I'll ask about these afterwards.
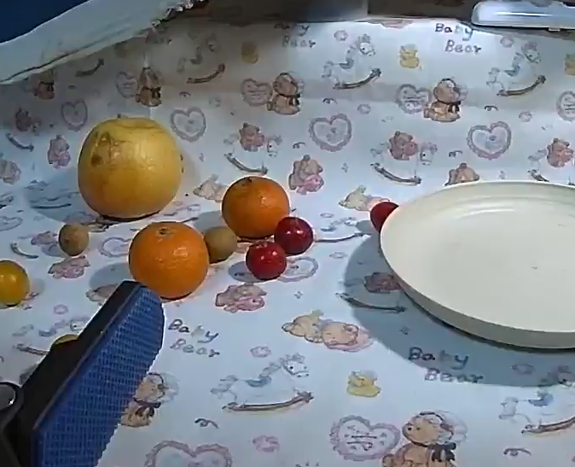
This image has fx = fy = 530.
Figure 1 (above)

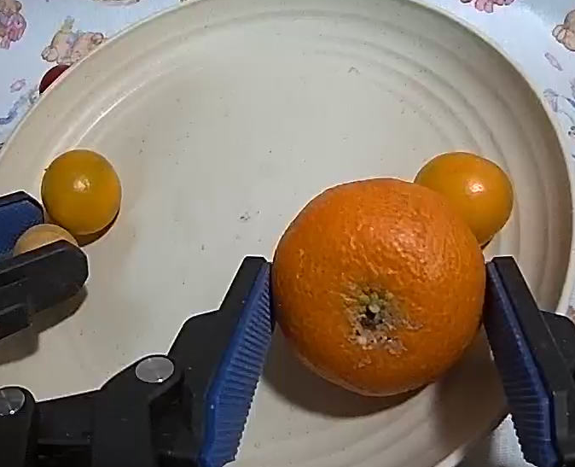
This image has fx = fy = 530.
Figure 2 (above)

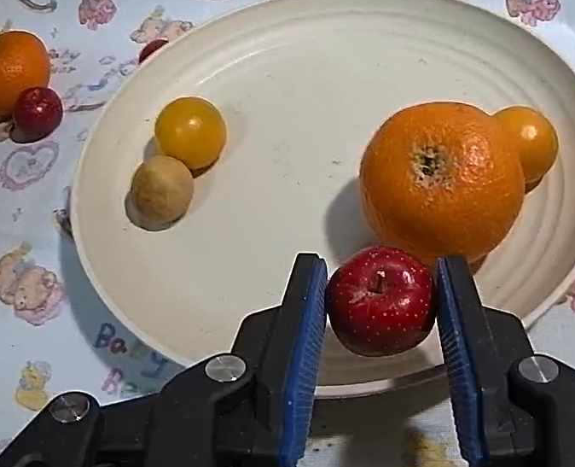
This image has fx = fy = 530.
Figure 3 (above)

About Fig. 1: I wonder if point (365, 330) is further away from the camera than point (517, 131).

nope

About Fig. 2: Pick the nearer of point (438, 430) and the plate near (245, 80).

point (438, 430)

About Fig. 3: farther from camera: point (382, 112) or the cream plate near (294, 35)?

cream plate near (294, 35)

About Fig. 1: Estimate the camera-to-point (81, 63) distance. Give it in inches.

18.6

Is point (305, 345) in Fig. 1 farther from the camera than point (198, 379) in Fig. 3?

yep

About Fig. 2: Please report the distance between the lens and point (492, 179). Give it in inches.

5.2

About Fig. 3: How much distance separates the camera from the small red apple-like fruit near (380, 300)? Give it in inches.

4.4

